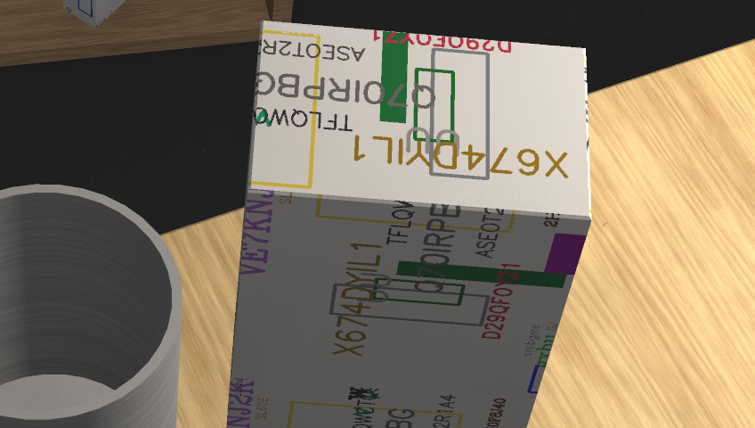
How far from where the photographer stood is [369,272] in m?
0.633

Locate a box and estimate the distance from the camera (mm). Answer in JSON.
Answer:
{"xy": [406, 228], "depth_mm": 614}

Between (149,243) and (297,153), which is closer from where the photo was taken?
(297,153)

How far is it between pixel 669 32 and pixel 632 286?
129.9 cm

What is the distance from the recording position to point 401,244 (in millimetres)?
621

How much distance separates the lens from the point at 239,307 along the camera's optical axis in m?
0.650

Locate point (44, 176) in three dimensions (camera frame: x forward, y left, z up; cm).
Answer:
(189.6, 28.8, 3.2)

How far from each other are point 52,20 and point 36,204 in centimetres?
133.8

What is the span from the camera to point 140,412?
63.5cm

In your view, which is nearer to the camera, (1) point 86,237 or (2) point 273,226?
(2) point 273,226

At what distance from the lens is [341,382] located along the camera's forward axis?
68.3 centimetres

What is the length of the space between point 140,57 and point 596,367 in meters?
1.262

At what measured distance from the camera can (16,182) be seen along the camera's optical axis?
1.890 meters

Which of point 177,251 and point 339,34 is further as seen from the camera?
point 177,251

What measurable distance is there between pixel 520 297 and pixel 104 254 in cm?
13.1

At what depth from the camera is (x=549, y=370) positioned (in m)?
0.767

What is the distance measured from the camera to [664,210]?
0.812 metres

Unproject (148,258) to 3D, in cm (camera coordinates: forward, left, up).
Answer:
(65.9, 6.9, -1.3)
